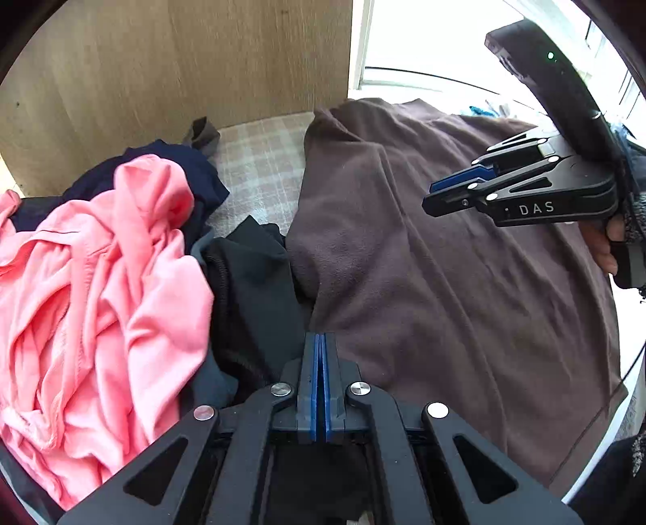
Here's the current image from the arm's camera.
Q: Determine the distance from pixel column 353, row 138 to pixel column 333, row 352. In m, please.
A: 0.208 m
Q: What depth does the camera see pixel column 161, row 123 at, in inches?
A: 8.9 in
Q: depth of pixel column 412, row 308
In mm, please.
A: 154 mm
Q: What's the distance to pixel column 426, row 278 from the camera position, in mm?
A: 165 mm
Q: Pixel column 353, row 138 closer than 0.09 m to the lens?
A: no
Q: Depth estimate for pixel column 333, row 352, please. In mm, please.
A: 97 mm
